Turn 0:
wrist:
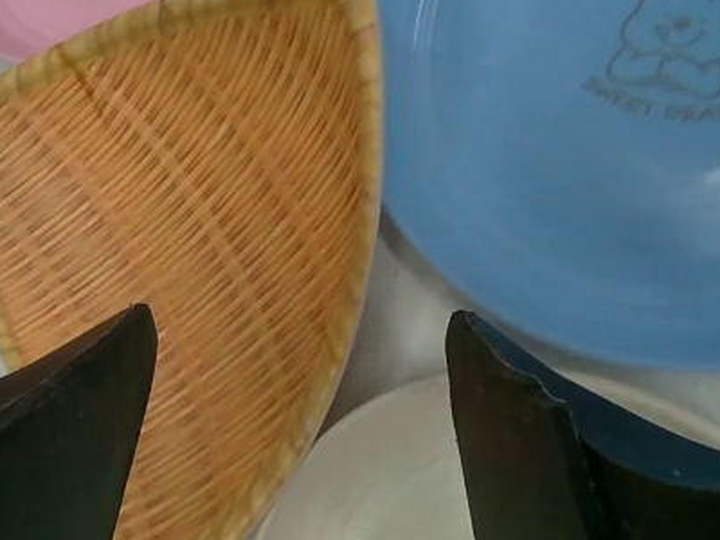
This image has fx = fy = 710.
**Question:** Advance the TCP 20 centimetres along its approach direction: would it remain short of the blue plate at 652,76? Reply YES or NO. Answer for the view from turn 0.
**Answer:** NO.

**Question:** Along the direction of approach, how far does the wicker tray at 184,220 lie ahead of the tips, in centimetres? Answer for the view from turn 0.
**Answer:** I'd say 10.8 centimetres.

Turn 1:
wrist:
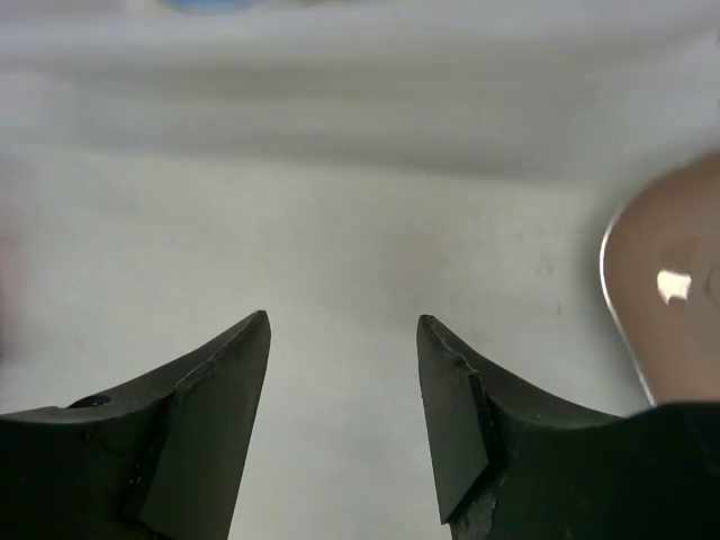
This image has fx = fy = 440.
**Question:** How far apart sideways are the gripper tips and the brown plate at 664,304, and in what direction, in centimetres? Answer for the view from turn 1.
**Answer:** 15.6 centimetres right, more or less.

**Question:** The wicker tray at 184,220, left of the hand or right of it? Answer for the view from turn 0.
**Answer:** It's left for the wicker tray at 184,220.

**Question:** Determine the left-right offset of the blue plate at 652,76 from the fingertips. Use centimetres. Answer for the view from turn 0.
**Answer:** Roughly 10.6 centimetres right.

